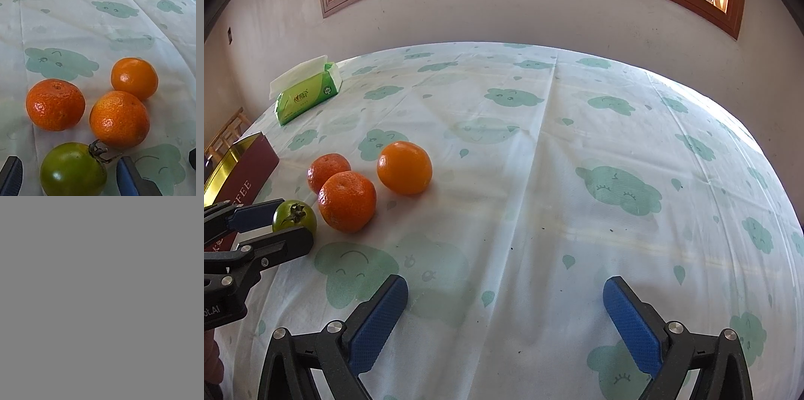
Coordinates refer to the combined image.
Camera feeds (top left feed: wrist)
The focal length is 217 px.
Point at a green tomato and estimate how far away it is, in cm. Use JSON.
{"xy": [73, 174], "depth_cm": 10.3}
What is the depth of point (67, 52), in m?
0.204
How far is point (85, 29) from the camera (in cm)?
23.2
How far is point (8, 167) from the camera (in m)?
0.105
